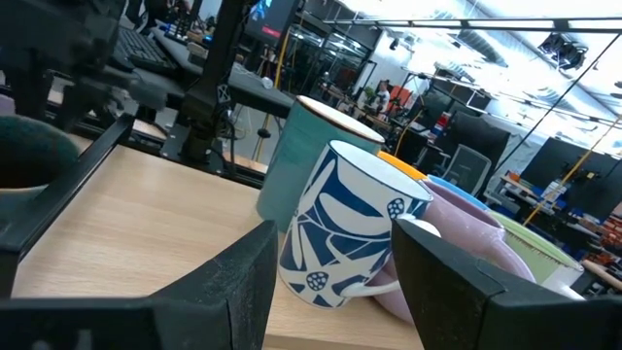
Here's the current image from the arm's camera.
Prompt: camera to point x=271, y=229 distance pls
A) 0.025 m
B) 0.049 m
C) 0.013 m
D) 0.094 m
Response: D) 0.094 m

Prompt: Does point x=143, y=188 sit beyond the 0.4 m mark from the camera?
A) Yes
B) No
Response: B) No

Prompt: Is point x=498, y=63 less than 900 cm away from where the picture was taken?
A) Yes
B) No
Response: A) Yes

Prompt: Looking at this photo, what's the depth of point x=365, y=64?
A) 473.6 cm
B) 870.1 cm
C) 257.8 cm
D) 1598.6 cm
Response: A) 473.6 cm

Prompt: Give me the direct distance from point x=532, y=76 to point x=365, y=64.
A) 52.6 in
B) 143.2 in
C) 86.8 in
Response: C) 86.8 in

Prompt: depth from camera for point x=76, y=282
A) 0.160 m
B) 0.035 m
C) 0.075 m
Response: A) 0.160 m

